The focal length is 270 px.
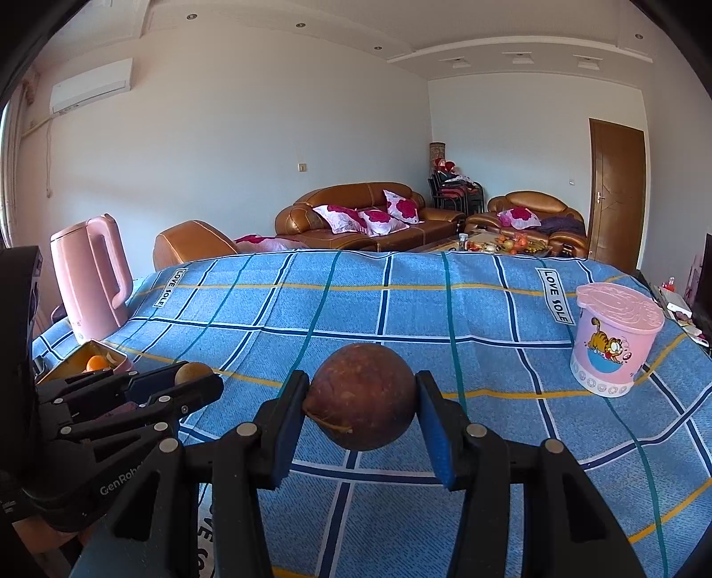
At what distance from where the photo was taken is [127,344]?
305mm

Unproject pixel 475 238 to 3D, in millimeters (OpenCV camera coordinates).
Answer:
(878, -512, 1892)

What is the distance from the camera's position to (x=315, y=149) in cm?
256.1

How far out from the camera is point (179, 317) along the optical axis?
35.5 centimetres

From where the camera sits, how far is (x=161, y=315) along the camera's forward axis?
365 millimetres

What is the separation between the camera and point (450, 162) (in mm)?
3525

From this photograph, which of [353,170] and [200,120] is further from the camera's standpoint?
[353,170]

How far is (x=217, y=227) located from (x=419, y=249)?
6.270ft

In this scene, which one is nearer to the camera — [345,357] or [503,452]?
[503,452]

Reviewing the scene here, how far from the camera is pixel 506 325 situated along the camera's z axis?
11.07 inches

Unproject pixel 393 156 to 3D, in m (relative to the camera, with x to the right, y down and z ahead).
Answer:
(0.471, -2.058, 3.342)

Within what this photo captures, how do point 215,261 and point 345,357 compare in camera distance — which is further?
point 215,261

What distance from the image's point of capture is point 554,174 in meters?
2.717

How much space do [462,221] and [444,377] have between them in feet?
11.132

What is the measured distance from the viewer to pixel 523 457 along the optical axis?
2.42 inches

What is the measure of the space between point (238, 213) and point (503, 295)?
246.5 centimetres

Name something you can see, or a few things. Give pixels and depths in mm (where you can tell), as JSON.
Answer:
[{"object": "tin", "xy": [109, 356]}, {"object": "larger brown round fruit", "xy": [362, 403], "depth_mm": 95}, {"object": "tan fruit", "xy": [192, 370], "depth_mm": 150}, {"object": "pink lidded cartoon cup", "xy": [616, 338]}, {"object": "pink kettle", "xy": [91, 276]}]

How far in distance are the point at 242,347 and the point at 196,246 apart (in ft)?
3.387
